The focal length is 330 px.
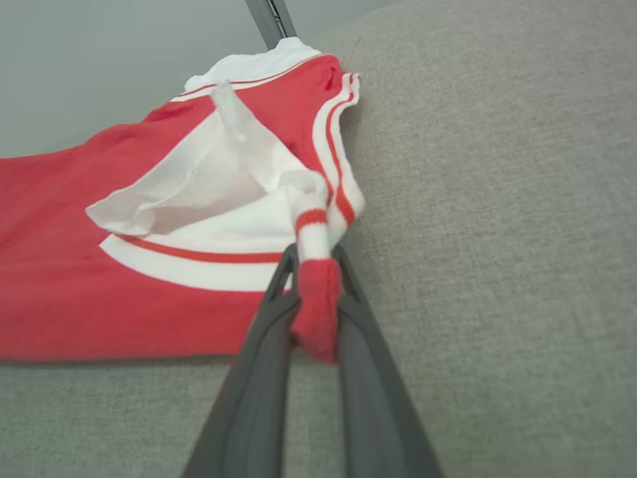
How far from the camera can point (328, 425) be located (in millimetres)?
113

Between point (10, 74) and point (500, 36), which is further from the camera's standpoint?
point (10, 74)

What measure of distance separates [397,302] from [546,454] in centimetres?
6.3

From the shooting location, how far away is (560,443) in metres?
0.090

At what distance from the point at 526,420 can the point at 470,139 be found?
124mm

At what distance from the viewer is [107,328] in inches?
5.96

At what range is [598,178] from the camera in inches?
5.05

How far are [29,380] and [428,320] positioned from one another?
8.40 inches

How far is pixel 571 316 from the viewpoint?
106 millimetres

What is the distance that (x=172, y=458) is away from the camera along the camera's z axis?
0.126 meters

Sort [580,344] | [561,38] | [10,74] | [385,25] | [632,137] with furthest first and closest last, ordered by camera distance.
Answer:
[10,74], [385,25], [561,38], [632,137], [580,344]

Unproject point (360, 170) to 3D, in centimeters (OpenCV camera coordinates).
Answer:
(2.2, -3.6, 17.1)

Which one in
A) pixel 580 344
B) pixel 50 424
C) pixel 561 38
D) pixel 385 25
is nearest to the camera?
pixel 580 344

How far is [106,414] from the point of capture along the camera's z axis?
145 millimetres

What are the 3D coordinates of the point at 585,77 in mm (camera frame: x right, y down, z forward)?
(138, -84, 161)

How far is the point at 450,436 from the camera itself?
100mm

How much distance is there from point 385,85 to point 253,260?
0.494ft

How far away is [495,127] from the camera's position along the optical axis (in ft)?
0.525

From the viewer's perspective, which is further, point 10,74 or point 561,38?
point 10,74

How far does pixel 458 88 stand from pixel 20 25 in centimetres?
84.8

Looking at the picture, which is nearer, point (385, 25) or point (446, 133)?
point (446, 133)

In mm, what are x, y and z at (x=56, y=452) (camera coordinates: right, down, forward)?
(-123, 100, 145)

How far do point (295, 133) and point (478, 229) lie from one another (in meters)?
0.107
